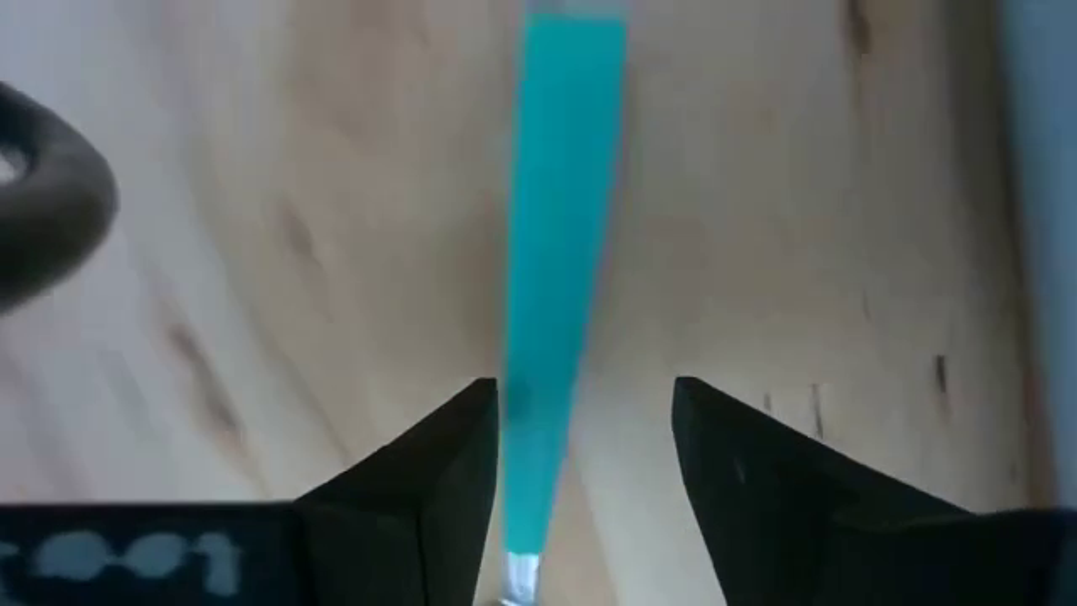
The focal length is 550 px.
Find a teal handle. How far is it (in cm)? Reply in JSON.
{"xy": [574, 44], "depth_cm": 10.4}
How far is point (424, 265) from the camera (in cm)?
12.7
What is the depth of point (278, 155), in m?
0.123
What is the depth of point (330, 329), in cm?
13.3
